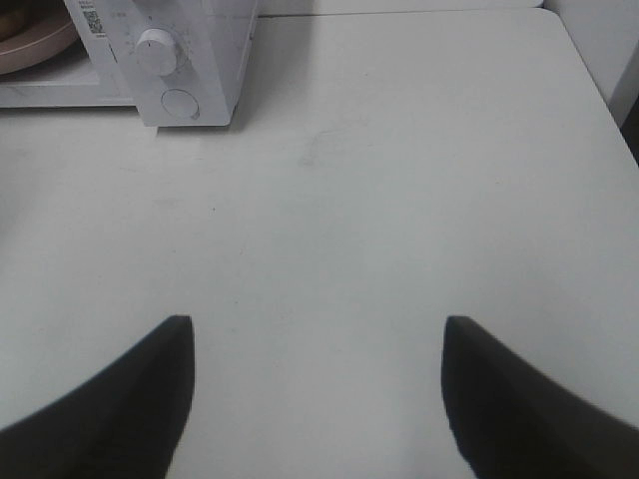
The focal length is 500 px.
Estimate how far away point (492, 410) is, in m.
0.093
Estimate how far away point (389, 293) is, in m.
0.402
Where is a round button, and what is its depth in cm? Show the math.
Location: (181, 103)
Opposite edges: (161, 104), (198, 104)
Span in the image = 198 - 161 = 37 px
True span: about 3.7 cm
Distance = focal length * true span / span in the image = 500 * 3.7 / 37 = 50.0 cm
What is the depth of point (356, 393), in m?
0.354
